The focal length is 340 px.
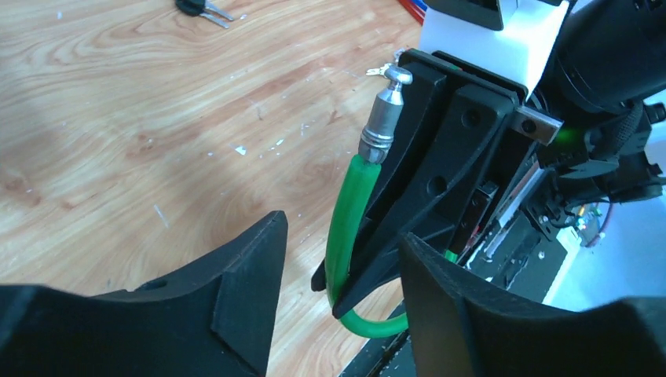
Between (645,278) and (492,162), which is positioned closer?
(492,162)

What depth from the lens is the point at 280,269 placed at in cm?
14.2

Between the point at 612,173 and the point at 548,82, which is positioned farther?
the point at 612,173

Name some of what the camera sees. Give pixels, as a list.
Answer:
- cable [346, 213]

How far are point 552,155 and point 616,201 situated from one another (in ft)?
0.959

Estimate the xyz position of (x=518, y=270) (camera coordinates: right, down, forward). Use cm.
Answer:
(23.6, 10.3, 44.2)

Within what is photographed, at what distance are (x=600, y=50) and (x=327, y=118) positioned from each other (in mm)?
262

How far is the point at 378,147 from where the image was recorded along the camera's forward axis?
4.91 inches

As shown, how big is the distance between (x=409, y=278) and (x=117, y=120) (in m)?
0.292

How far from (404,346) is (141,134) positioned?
32.4 centimetres

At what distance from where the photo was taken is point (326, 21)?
0.424 meters

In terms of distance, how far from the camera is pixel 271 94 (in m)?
0.362

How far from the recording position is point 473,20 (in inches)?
5.68

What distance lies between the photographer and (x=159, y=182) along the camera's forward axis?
11.51 inches

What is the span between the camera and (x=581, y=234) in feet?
1.712

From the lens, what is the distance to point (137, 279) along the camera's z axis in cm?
26.6

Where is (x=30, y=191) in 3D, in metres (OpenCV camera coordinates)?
(-0.233, -0.001, 0.253)

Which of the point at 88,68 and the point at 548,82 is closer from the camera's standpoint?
the point at 548,82
